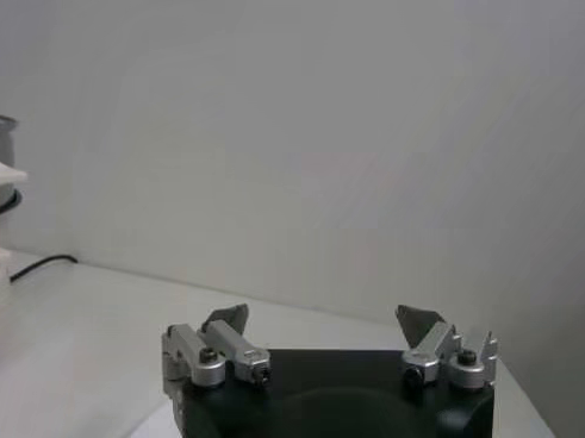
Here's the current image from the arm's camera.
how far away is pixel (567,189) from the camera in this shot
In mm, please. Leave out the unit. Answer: 476
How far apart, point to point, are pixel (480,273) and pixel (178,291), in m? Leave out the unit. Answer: 0.429
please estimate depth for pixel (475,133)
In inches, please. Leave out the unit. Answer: 19.0
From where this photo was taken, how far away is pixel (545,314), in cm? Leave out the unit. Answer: 51.5
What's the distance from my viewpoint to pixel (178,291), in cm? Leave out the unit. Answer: 57.9
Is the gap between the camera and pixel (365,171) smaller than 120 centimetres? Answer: yes
